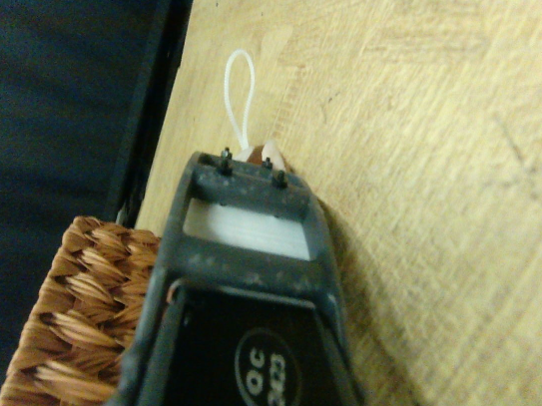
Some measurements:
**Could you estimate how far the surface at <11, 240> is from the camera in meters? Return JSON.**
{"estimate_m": 0.415}

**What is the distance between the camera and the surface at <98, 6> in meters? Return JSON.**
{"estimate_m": 0.399}

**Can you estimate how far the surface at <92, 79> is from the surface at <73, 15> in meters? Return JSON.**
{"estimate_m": 0.087}

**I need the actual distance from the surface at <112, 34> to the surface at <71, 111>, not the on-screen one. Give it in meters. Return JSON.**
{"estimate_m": 0.128}

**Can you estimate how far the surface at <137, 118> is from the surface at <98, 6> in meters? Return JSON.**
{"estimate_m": 0.163}

